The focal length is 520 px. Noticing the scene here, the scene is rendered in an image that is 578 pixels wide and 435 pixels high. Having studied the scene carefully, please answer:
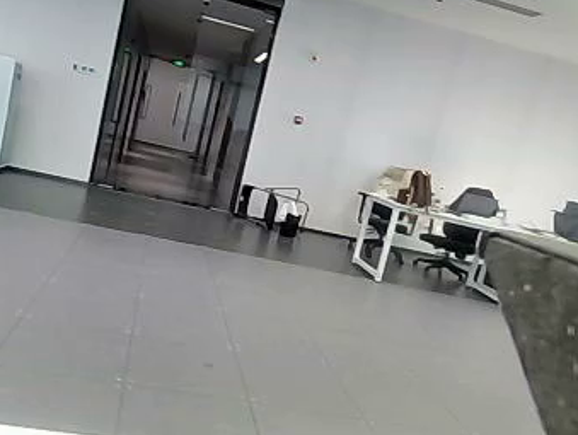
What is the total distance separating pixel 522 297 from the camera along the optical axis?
8.7 centimetres

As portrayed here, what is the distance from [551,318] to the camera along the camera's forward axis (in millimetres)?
81

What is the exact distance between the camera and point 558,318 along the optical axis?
7.9 centimetres

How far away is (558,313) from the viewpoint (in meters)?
0.079

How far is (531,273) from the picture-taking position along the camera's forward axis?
0.085 metres

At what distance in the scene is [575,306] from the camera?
7.5cm

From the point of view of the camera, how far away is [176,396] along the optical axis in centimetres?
168.2

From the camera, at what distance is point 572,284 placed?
0.076 m
